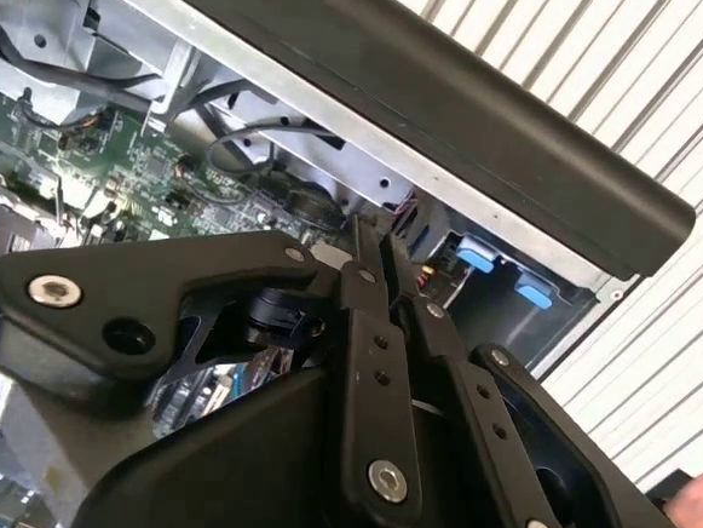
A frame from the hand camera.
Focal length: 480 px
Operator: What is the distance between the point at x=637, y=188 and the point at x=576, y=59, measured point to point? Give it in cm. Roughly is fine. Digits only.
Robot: 17
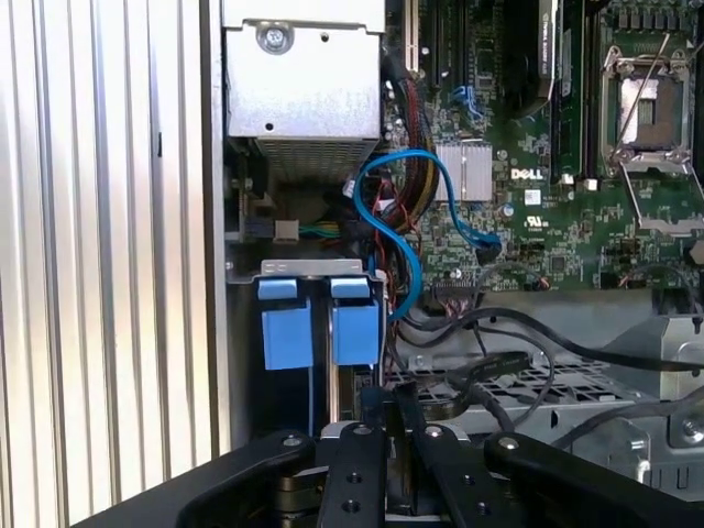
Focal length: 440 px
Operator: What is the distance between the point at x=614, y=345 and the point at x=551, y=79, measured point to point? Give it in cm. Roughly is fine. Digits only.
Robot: 19
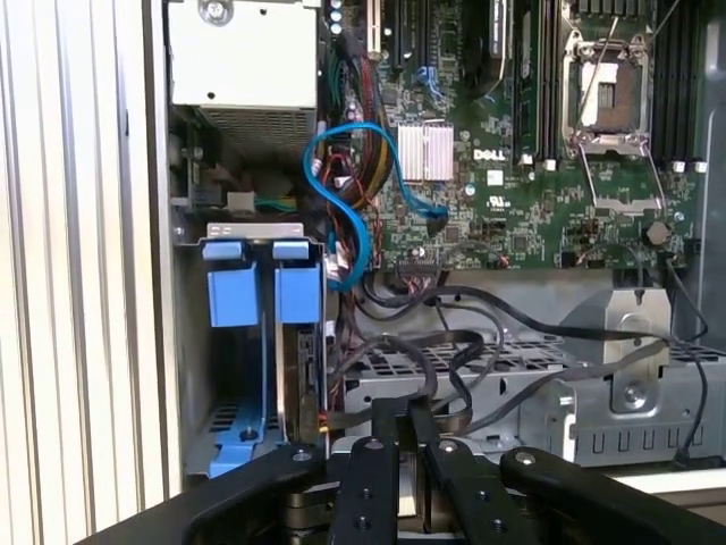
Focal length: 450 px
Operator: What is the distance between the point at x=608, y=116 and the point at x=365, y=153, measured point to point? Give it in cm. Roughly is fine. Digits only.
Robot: 22
